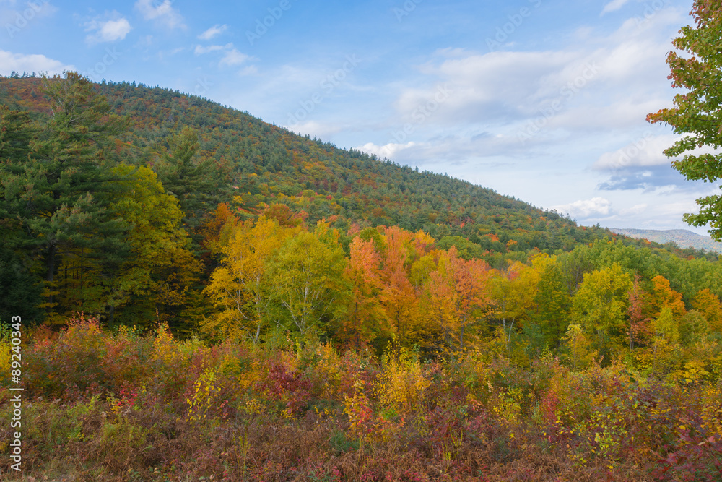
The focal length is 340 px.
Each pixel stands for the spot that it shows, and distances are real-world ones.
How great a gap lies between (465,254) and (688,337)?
1167 inches

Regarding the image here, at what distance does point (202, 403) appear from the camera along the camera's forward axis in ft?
21.3

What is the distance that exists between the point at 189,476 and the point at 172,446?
1021mm

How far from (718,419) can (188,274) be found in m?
26.6

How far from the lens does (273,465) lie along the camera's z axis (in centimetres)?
484

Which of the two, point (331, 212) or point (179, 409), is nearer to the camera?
point (179, 409)

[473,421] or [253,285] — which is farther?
[253,285]

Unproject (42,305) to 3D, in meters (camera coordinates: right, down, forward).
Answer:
(-14.88, 3.01, 15.91)

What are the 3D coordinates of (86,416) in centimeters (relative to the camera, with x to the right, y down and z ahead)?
(-451, 288, 559)

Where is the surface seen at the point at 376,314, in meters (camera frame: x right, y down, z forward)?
(1.10, 5.22, 24.12)

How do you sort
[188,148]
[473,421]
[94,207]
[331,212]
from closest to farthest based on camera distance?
1. [473,421]
2. [94,207]
3. [188,148]
4. [331,212]

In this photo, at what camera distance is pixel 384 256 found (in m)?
32.2

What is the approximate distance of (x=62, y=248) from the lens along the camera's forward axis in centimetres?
1789

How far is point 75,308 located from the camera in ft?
61.9

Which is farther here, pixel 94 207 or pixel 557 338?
pixel 557 338

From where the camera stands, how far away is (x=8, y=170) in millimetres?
16547

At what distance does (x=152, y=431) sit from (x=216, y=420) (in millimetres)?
958

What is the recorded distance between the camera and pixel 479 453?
527 centimetres

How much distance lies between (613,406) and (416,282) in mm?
27418

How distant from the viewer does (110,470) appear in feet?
15.6

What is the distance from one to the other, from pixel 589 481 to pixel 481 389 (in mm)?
4034

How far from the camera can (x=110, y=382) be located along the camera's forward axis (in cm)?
736

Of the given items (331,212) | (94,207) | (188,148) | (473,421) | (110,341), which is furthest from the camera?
(331,212)
